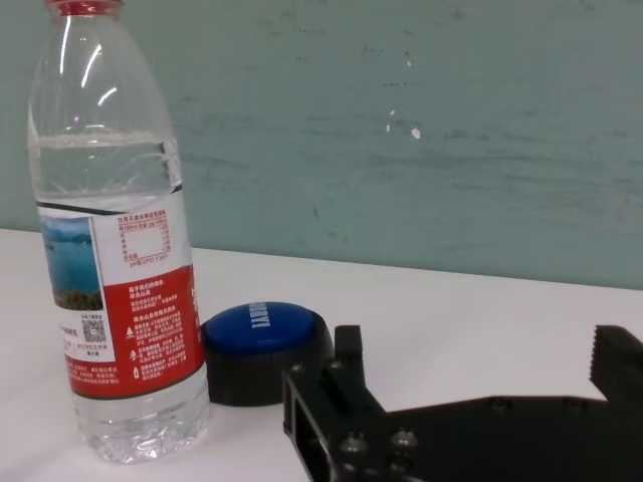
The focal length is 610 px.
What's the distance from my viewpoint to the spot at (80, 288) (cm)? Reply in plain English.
Looks like 26.4 cm.
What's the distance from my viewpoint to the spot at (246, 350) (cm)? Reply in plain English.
Looks like 33.3 cm.
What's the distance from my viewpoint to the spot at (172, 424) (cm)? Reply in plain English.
Looks like 29.1 cm.
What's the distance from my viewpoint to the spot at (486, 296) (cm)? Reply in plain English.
Looks like 48.5 cm.
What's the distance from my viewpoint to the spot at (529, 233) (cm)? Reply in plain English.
Looks like 51.1 cm.
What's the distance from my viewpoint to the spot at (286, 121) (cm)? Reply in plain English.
Looks like 58.9 cm.
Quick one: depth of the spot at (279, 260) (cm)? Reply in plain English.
Somewhere near 61.7 cm.
